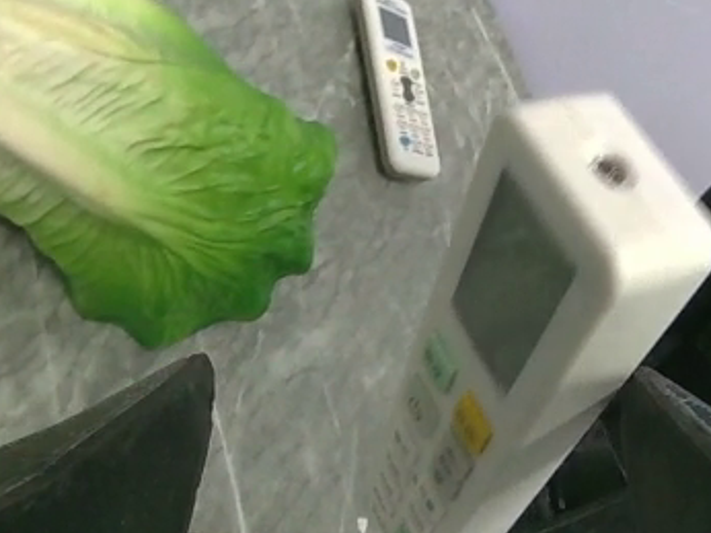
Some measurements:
Relative to the white remote control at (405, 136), is the gripper on the right?
Answer:
yes
To place the white remote control at the pale-stemmed green toy cabbage, which direction across the image would it travel, left or right?
Answer:
left
Moving the gripper 30 cm ahead, are its fingertips left short of the pale-stemmed green toy cabbage?
Answer:
no
If the robot picked up the pale-stemmed green toy cabbage and carried it to the white remote control, would that object end up farther from the camera or closer to it than where it started?
Answer:
farther
